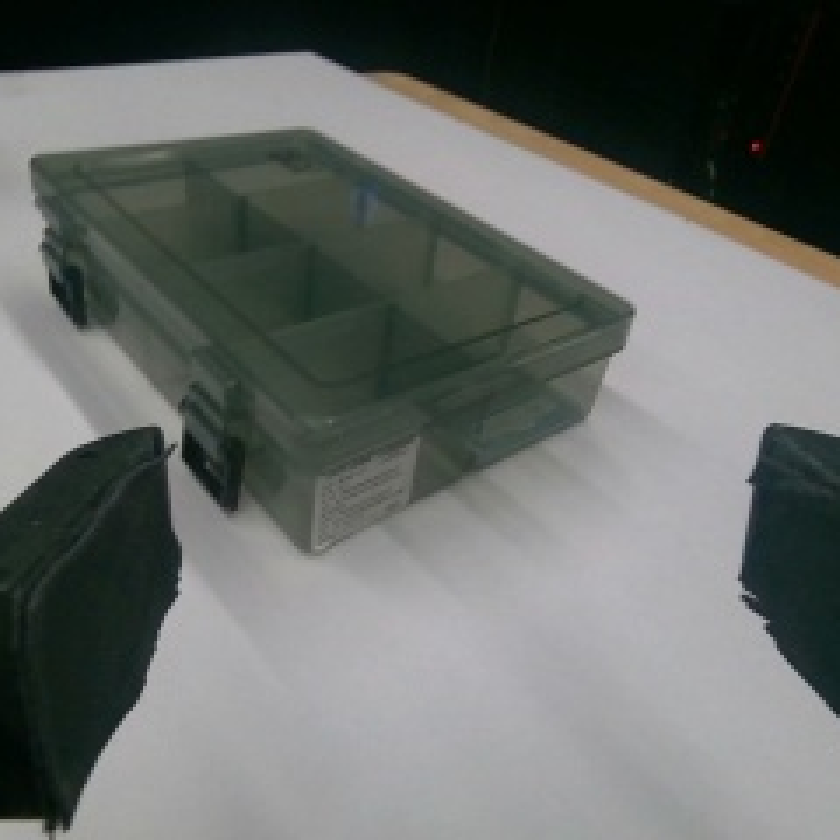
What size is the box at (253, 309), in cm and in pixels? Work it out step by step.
True size ≈ 20.1 cm
Edges: (37, 191), (513, 451)
Size in the image = √((513 − 37)² + (451 − 191)²) = 542 px
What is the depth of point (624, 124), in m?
1.579
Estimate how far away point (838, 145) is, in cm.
156.6
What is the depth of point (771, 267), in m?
0.415
